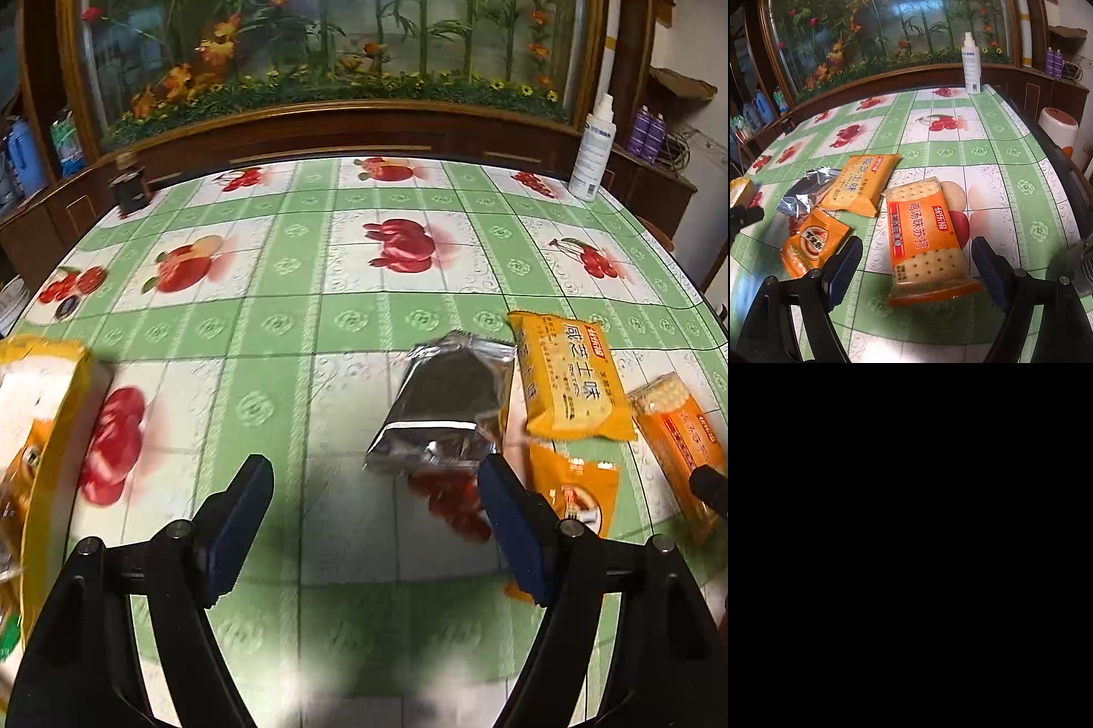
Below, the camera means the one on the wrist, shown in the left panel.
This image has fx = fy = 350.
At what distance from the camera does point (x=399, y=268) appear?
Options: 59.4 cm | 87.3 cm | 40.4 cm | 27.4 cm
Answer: 27.4 cm
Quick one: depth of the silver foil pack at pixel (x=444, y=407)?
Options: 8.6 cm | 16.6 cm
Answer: 16.6 cm
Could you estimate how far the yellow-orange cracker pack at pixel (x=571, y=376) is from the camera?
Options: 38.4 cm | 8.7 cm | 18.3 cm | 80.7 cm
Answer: 18.3 cm
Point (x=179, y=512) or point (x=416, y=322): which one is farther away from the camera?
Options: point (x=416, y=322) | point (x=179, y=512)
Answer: point (x=416, y=322)
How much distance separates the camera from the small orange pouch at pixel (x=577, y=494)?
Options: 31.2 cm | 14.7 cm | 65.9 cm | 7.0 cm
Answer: 14.7 cm
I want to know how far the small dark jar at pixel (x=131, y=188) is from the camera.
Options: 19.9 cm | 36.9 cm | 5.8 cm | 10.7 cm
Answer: 36.9 cm
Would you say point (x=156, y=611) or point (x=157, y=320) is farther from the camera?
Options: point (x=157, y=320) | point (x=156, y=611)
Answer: point (x=157, y=320)
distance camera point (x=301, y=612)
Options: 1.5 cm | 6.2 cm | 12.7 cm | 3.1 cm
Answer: 12.7 cm
